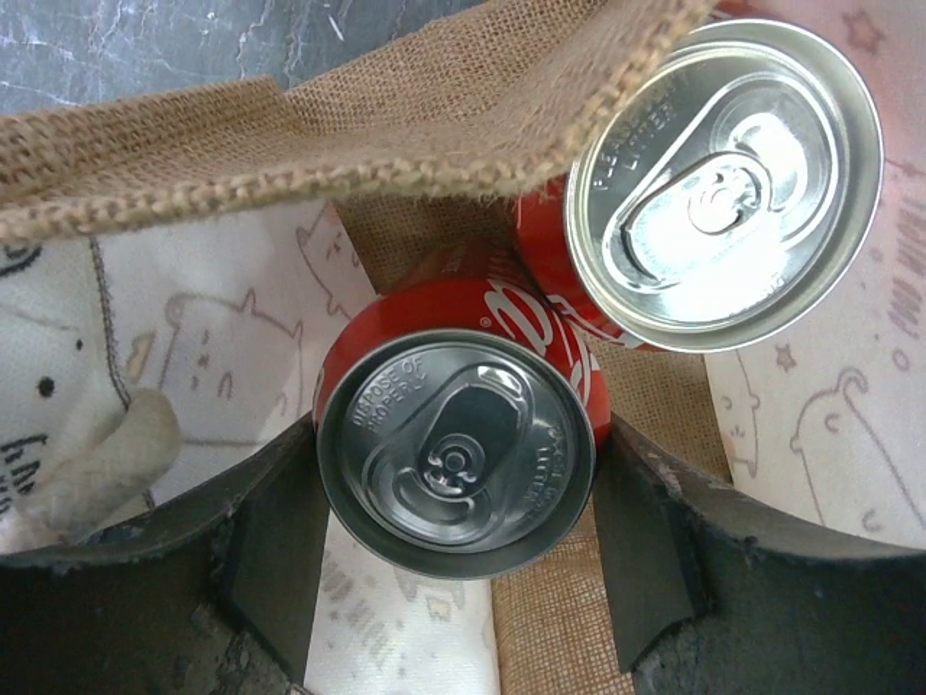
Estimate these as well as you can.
In 3D, how far are the fingertips from the can near x=460, y=409? 1.8 inches
